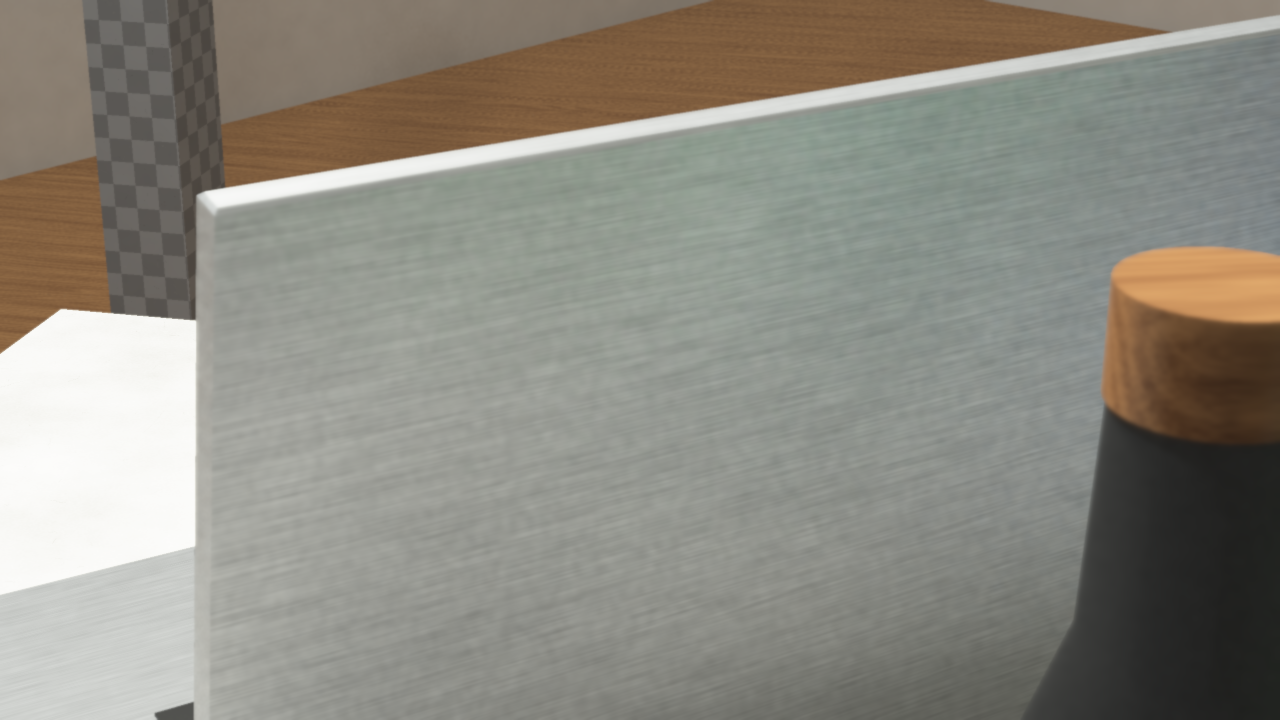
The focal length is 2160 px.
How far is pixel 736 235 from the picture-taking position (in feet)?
1.433

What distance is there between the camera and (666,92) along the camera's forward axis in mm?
4044

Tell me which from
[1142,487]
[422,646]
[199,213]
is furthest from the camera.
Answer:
[422,646]

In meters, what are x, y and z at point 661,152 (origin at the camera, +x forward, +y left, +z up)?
(0.415, -0.004, 0.040)

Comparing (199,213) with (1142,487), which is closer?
(1142,487)

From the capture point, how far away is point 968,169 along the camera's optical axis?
46.4cm

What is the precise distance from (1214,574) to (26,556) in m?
0.517

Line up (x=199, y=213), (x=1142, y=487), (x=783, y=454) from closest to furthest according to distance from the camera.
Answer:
(x=1142, y=487)
(x=199, y=213)
(x=783, y=454)

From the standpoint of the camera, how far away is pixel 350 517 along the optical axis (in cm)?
42.0

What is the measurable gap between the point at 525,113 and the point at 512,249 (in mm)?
3525

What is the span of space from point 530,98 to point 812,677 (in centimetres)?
352.7

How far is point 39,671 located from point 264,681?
0.223 metres

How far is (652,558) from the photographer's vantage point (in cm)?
47.3

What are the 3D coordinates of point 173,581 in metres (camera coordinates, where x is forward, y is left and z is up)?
(0.679, 0.146, -0.070)

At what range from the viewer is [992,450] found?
0.519 meters

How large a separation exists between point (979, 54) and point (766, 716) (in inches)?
154.52

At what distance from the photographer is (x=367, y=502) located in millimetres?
420

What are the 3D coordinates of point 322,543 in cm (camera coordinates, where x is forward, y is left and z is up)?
(41.9, 6.1, -3.6)

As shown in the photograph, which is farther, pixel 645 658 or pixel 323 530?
pixel 645 658

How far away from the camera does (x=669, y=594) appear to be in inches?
18.98

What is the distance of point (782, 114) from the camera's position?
42.8 centimetres

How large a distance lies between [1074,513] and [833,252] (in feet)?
0.440
